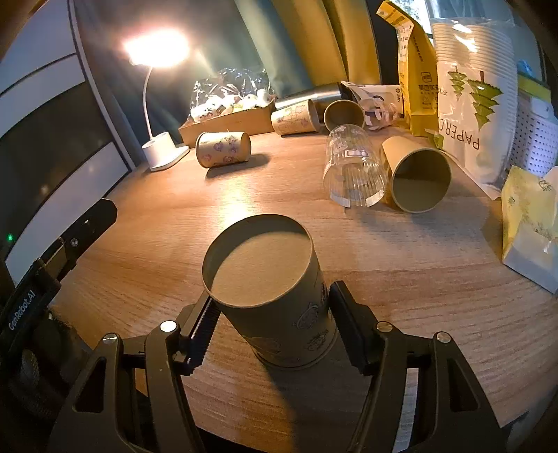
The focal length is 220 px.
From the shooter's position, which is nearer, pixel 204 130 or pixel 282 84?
pixel 282 84

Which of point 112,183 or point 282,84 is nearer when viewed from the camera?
point 282,84

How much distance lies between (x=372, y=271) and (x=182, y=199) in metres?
0.301

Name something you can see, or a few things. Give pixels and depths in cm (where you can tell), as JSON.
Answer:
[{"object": "clear ribbed glass", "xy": [352, 171]}, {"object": "desk", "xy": [418, 251], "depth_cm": 15.9}, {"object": "paper cup", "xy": [272, 289], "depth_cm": 7.9}]

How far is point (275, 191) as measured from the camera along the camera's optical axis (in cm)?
27.7

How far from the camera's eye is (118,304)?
0.199m

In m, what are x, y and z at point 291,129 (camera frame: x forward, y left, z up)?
(0.397, -0.033, 0.199)

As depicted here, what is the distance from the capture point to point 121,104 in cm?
49.2

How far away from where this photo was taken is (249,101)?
45.9cm

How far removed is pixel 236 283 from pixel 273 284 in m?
0.016

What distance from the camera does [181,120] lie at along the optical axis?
0.556 meters

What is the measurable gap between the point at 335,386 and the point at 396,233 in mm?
143

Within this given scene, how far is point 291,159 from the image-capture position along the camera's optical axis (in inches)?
13.16

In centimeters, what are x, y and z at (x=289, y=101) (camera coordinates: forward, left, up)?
(41.5, -3.2, 28.3)

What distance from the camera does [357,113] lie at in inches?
12.87

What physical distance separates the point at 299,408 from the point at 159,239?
0.262 meters

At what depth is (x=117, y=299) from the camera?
0.205 meters

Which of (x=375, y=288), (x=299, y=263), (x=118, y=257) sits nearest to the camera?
(x=299, y=263)
